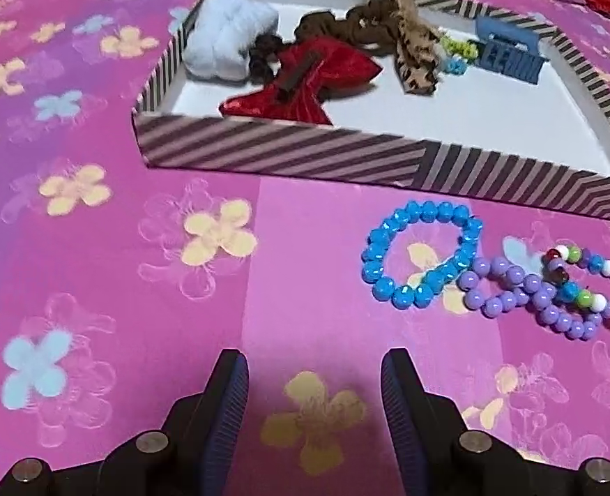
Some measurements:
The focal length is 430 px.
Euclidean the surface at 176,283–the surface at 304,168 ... 8.6 centimetres
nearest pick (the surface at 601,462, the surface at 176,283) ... the surface at 601,462
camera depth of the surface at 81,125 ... 23.9 centimetres
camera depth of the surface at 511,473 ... 6.4 centimetres
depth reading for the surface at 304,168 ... 21.6 centimetres
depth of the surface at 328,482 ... 14.0 centimetres
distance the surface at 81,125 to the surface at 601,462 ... 29.4 centimetres
